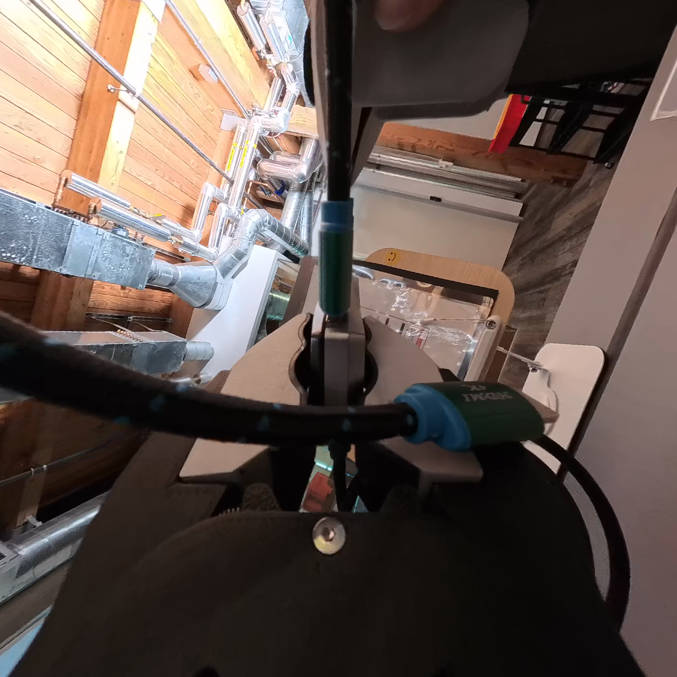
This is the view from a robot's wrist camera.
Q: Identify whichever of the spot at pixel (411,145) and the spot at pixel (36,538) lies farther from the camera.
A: the spot at pixel (411,145)
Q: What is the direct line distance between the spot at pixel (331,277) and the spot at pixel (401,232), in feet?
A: 14.0 feet
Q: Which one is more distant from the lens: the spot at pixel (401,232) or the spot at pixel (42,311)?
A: the spot at pixel (401,232)
